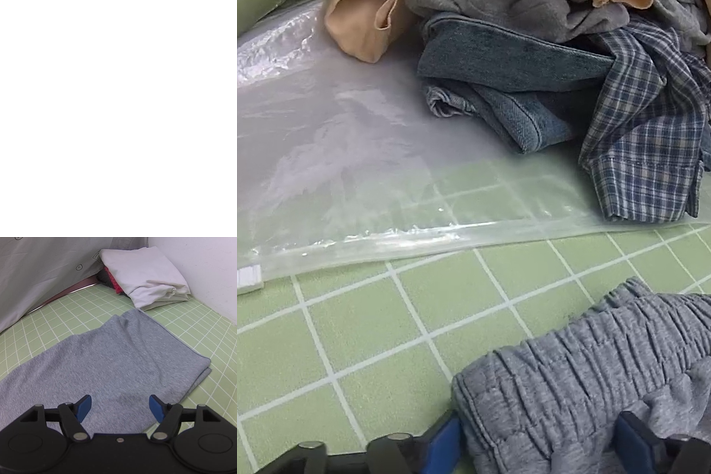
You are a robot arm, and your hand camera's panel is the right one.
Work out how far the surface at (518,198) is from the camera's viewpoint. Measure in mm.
256 millimetres from the camera.
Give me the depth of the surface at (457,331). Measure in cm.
About 18.6 centimetres from the camera.
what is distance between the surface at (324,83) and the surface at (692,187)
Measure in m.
Close to 0.289 metres.
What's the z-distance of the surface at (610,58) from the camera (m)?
0.238 metres or so.
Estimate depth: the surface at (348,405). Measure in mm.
151 millimetres, roughly.
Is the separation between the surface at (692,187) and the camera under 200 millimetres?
no
